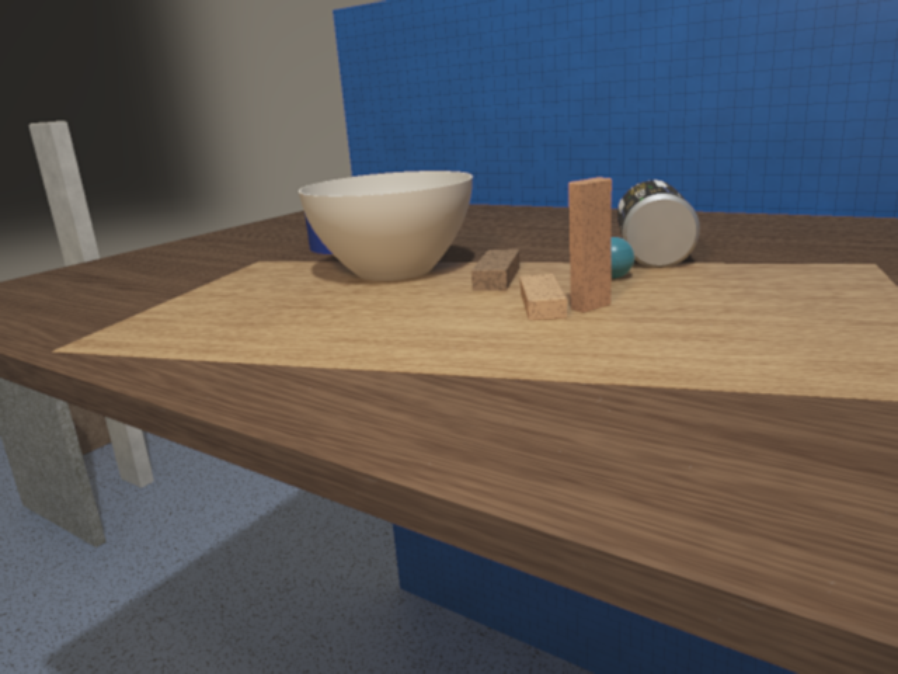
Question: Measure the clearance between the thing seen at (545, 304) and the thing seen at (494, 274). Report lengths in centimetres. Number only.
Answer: 1.8

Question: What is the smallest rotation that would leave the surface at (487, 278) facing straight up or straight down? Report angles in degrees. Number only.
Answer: 90

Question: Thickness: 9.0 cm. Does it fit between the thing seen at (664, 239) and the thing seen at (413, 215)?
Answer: yes

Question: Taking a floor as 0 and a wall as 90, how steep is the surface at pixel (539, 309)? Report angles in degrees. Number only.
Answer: 90

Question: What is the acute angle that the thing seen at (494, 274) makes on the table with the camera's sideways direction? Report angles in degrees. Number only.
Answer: 76

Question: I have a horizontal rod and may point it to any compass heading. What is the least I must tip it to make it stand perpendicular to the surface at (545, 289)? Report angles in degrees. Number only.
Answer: 90

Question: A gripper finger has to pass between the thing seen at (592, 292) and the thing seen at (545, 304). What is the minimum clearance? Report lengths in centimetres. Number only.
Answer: 0.7

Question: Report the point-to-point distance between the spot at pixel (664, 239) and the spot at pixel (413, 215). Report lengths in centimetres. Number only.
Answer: 24.9

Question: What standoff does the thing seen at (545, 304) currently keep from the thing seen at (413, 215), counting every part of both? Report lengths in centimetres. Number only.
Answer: 10.4

